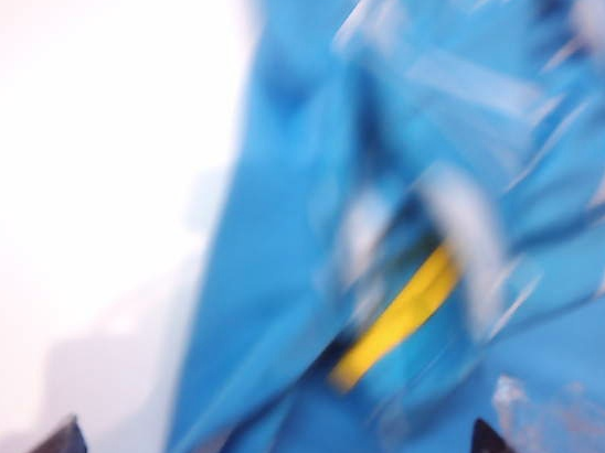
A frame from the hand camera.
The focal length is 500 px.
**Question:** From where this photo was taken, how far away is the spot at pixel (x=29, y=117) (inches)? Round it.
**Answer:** 8

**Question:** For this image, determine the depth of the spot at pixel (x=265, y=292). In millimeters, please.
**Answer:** 175

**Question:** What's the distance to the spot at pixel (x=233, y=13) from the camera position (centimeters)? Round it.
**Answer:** 22

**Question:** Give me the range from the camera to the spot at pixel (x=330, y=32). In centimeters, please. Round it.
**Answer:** 22

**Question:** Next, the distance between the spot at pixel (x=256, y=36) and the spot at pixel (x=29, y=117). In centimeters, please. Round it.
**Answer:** 10

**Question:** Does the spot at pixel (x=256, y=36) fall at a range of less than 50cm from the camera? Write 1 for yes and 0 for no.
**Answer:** 1

